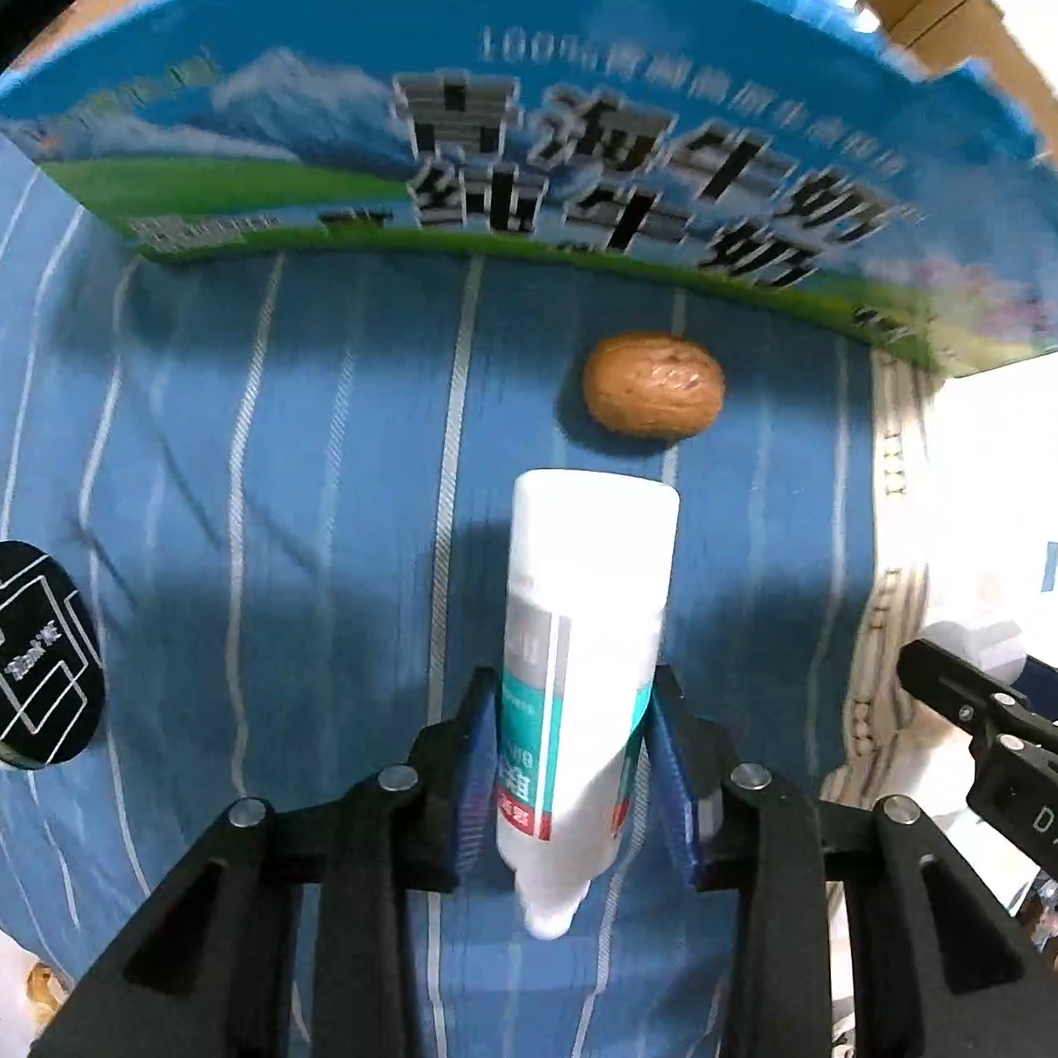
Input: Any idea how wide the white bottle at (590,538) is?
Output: Approx. 2.9 centimetres
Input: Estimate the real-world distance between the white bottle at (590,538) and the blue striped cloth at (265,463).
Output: Approx. 10.1 centimetres
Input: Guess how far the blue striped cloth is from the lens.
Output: Approx. 12.6 centimetres
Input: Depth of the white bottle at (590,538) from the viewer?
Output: Approx. 8.8 centimetres
